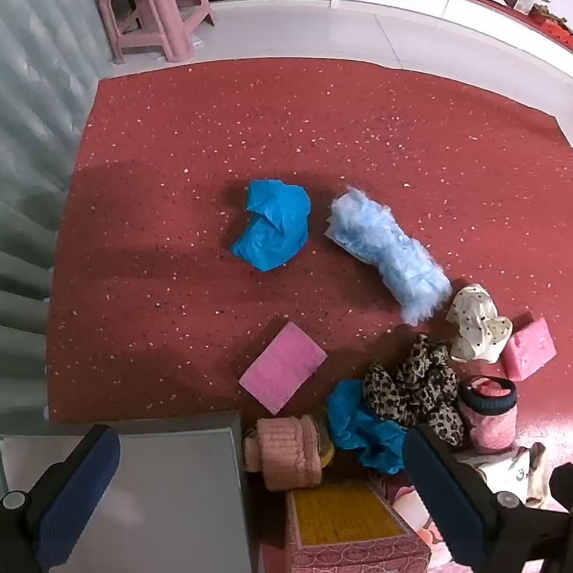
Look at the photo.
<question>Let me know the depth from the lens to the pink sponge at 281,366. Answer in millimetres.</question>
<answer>About 274mm.</answer>
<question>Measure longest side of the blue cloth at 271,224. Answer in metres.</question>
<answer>About 0.074m.</answer>
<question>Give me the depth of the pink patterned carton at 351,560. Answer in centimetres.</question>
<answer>About 13.5cm.</answer>
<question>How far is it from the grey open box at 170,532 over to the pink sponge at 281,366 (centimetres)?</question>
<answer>About 15.4cm.</answer>
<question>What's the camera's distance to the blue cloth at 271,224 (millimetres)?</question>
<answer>About 257mm.</answer>
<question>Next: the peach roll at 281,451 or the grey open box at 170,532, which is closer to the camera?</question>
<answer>The grey open box.</answer>
